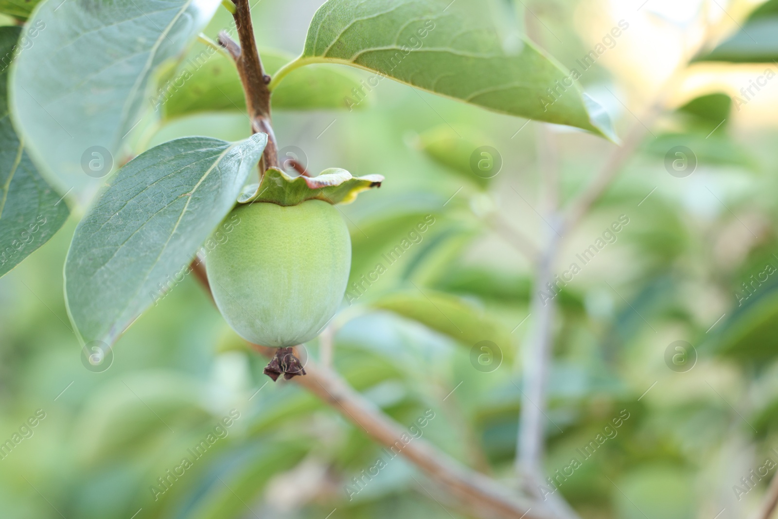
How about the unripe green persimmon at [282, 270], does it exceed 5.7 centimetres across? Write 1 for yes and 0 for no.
0

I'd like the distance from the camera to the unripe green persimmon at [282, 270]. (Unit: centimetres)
The depth is 25.9 centimetres.

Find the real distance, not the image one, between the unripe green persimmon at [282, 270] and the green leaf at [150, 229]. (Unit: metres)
approx 0.038 metres

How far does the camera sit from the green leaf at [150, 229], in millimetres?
Around 245 millimetres.

